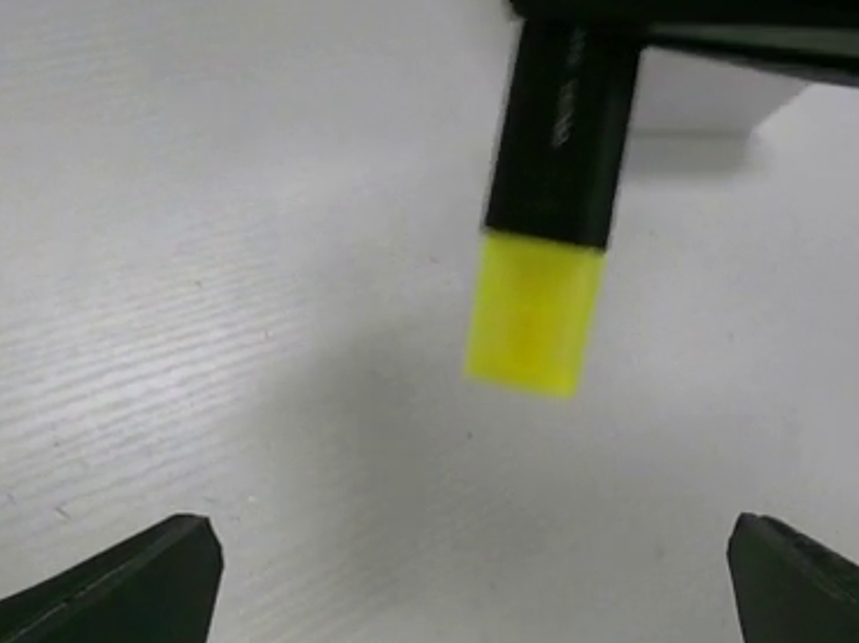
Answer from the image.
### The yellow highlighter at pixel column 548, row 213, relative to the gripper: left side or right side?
right

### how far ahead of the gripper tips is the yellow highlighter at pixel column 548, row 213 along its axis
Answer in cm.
6.7

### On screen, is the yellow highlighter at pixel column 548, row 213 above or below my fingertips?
above

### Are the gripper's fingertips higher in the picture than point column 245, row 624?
yes

